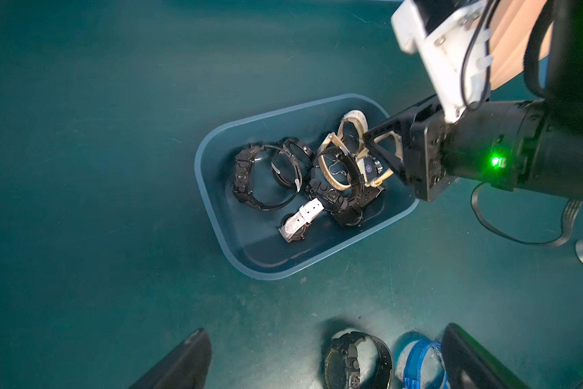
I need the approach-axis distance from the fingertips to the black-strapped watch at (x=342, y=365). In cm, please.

7.0 centimetres or so.

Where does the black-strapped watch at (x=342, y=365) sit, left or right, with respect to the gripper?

right

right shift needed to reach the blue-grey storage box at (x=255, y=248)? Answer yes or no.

No.

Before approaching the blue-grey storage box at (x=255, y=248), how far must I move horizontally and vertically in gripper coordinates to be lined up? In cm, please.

Go 8.2 centimetres to the left and 8.8 centimetres down.

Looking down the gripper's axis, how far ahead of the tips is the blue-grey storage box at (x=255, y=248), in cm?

15.1 centimetres from the fingertips.

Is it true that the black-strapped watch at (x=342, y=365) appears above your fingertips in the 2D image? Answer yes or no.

No.

